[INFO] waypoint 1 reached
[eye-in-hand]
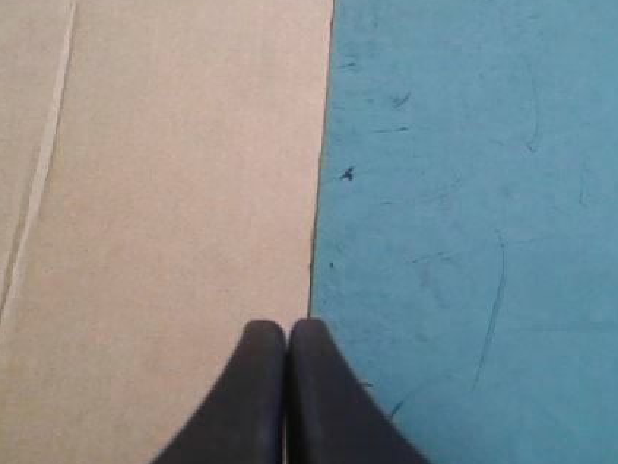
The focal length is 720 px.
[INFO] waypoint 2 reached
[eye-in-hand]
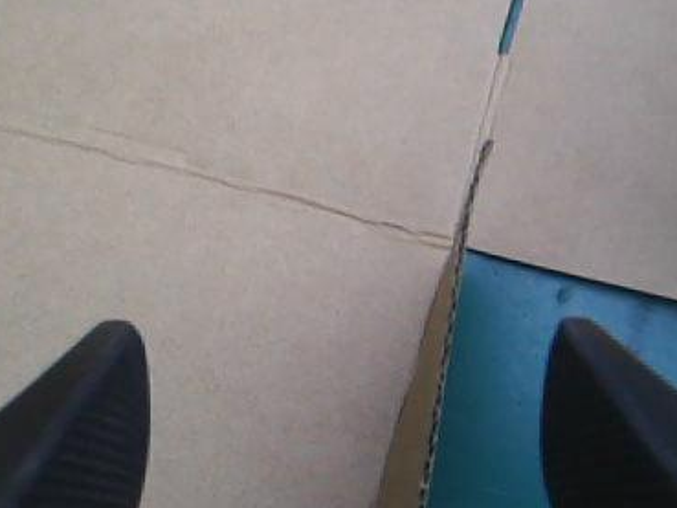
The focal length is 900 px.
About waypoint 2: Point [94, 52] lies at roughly 29.8 centimetres from the camera.
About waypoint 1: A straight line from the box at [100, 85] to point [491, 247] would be 14.6 centimetres long.
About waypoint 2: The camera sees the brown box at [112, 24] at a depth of 30.0 centimetres.
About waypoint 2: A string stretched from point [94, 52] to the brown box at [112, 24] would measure 1.1 centimetres.
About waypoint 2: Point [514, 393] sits 25.1 centimetres from the camera.
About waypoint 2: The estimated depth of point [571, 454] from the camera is 11.2 centimetres.
